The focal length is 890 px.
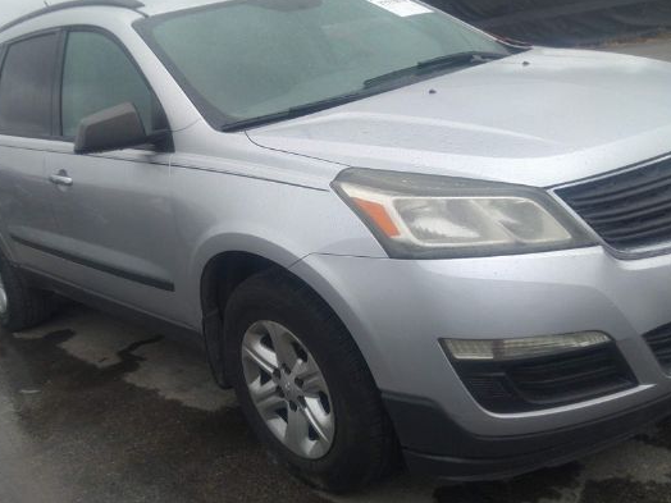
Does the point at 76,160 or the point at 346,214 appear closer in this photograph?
the point at 346,214

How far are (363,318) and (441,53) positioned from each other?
1775mm

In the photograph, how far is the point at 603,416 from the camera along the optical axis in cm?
252

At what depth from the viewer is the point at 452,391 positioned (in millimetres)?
2498

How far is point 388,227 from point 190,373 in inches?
85.6

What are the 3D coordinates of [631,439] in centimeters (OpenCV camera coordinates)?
(104, 66, 316)

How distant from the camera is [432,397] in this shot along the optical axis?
2532mm

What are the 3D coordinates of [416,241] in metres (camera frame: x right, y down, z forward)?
(0.23, -0.03, 2.51)

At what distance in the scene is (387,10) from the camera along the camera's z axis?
4.19 meters

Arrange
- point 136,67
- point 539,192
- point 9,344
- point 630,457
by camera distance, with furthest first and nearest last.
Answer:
point 9,344
point 136,67
point 630,457
point 539,192

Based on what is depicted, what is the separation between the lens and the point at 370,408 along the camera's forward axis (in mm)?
2689

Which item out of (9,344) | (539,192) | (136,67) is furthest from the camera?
(9,344)

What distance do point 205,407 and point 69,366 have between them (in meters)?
1.20

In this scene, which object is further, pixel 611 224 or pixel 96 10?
pixel 96 10

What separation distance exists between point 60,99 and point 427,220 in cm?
240

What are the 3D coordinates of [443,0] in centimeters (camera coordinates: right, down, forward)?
(218, -508, 1828)

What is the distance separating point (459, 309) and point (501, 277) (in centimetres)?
14

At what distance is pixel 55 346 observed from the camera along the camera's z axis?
5.17m

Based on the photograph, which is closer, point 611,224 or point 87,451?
point 611,224

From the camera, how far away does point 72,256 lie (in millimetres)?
4196

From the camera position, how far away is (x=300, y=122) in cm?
320

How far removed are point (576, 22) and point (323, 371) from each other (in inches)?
587

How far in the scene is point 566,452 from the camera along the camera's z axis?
102 inches
